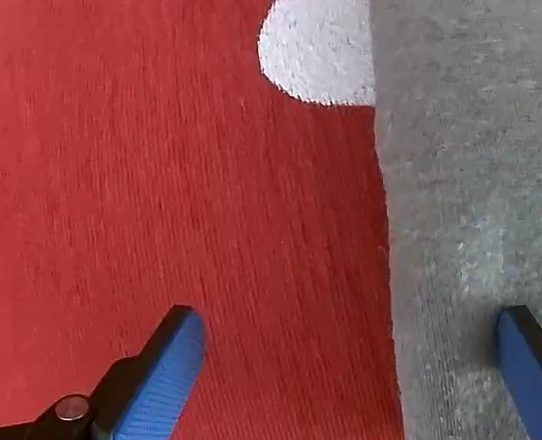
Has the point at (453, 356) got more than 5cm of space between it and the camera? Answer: Yes.
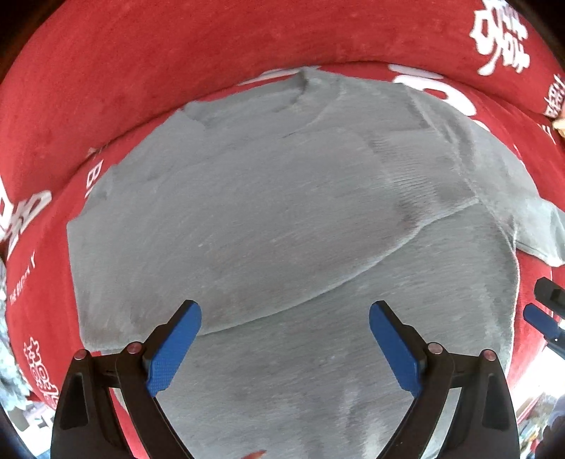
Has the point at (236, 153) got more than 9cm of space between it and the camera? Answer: Yes.
